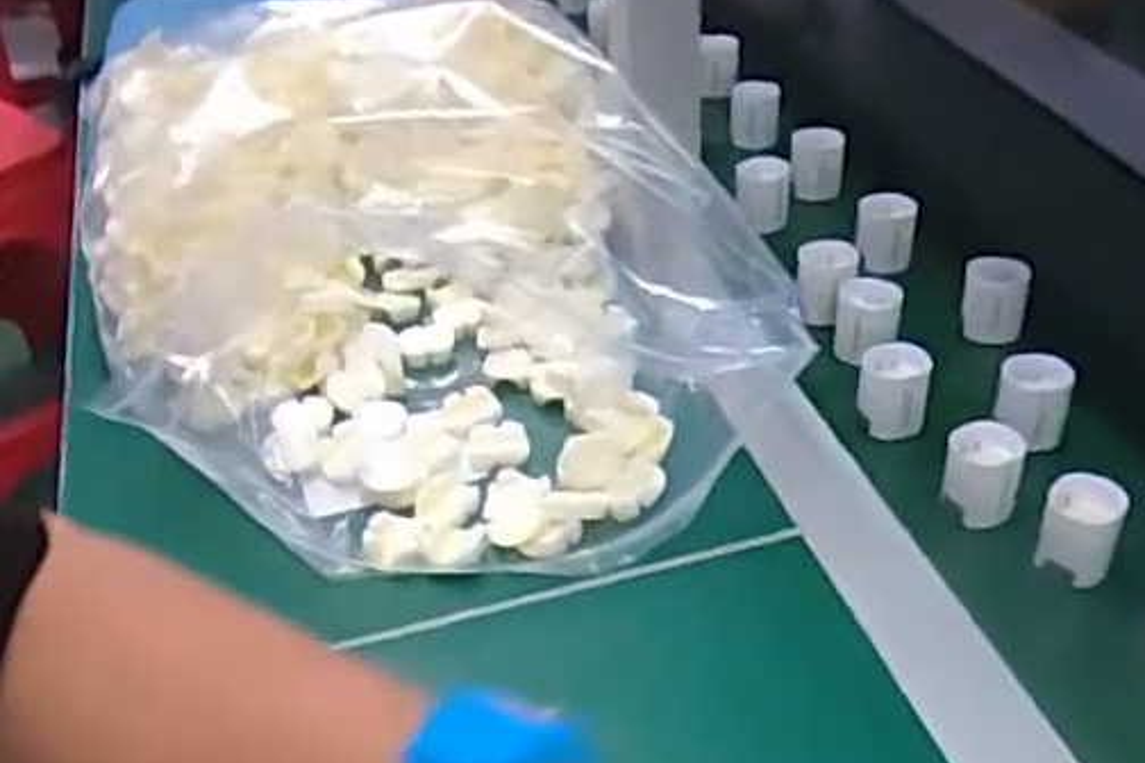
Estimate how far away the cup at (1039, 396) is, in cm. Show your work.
Edge pixels: (1034, 352), (1034, 453)
Physical size ~ 4.6 cm
Size in the image = 453 - 352 = 101 px
Focal length ~ 1270 px
Depth = focal length * physical size / size in the image = 1270 * 4.6 / 101 = 57.8 cm
